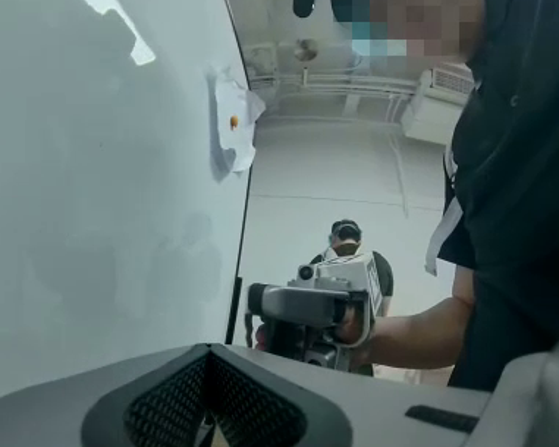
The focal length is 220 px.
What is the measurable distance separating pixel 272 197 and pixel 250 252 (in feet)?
2.091

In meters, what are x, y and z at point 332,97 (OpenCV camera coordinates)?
(0.650, -1.394, 2.415)

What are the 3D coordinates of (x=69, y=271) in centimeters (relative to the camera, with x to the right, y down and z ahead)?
(-13.7, 3.3, 10.2)

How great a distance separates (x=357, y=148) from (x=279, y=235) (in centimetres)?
135.0

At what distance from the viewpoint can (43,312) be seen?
78mm

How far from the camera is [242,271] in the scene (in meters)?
2.130

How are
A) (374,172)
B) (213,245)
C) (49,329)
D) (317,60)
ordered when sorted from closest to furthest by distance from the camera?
(49,329)
(213,245)
(317,60)
(374,172)

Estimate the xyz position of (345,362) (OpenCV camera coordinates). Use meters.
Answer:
(0.086, 0.159, 0.243)

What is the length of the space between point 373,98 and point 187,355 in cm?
299.0

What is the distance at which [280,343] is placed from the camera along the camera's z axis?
0.199 metres

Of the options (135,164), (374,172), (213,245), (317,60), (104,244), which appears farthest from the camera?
(374,172)

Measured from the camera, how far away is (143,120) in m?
0.175

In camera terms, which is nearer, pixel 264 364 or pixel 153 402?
pixel 153 402

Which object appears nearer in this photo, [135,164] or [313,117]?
[135,164]

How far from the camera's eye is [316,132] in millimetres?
2626

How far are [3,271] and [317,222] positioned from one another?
2295 millimetres

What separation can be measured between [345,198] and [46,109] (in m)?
2.442

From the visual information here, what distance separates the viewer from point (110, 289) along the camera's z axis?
0.470 feet

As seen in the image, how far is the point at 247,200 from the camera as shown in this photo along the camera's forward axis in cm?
70.6

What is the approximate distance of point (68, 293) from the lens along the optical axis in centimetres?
10.0

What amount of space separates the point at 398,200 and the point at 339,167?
2.295 feet

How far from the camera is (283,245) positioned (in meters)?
2.210

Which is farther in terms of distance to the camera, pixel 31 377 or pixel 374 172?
pixel 374 172
